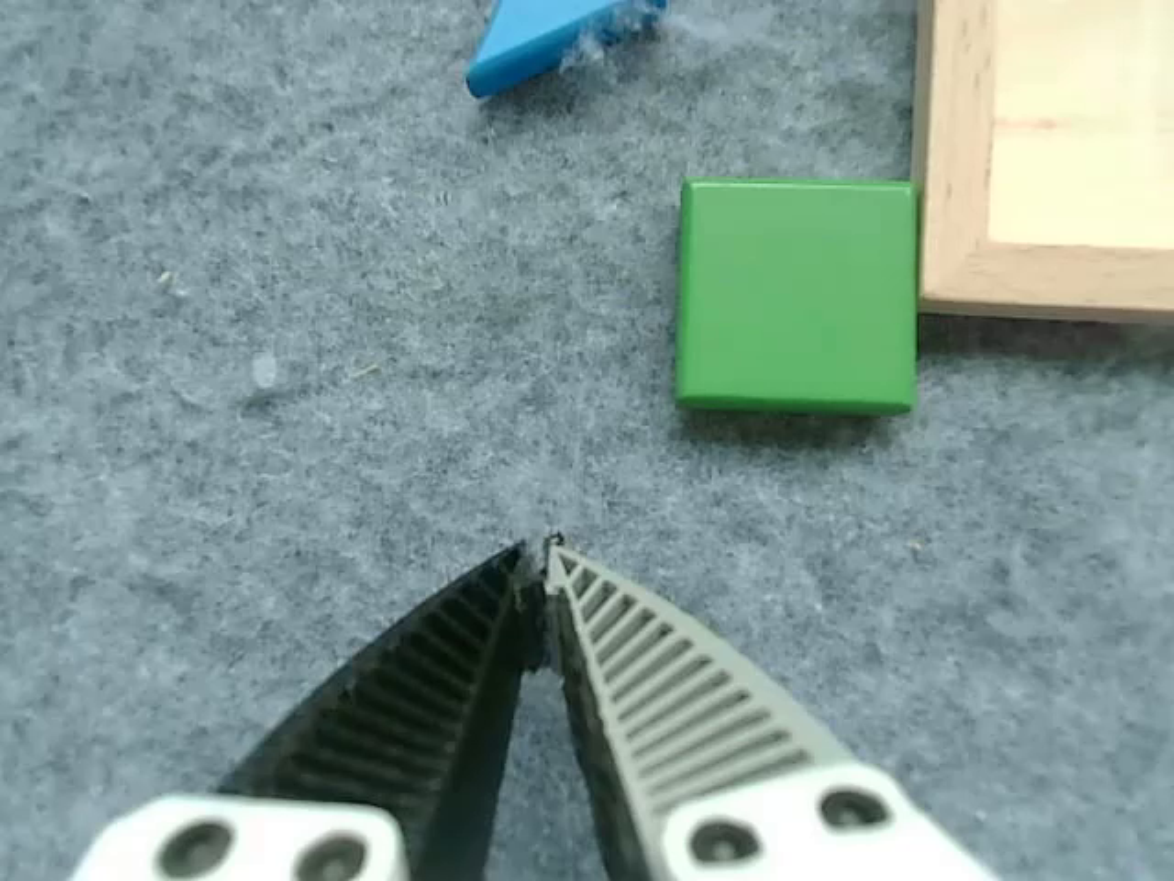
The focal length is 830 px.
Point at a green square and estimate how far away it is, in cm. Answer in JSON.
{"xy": [798, 294], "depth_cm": 12.4}
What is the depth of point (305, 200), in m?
0.141
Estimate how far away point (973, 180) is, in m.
0.124
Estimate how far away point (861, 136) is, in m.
0.135
